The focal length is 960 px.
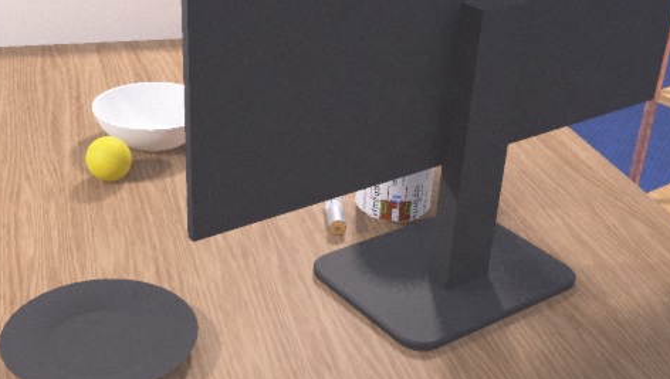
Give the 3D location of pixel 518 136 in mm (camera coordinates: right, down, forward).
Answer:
(174, -50, 911)

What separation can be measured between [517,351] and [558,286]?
107 mm

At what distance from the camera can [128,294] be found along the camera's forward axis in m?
0.86

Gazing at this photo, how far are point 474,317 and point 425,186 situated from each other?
0.19 meters

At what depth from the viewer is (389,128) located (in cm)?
79.9

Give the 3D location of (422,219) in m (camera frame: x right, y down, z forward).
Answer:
(0.094, 0.032, 1.036)

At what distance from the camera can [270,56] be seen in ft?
2.28

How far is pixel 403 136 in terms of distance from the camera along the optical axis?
0.81 metres

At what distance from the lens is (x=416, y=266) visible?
36.72 inches

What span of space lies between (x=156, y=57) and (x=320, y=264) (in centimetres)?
61.7

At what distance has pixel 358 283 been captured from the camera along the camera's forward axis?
2.955 feet

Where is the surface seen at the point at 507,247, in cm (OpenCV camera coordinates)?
(17.5, 5.9, 97.3)

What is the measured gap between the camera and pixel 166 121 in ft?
3.96

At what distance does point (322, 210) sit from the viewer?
104.1 cm

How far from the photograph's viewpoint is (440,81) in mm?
814
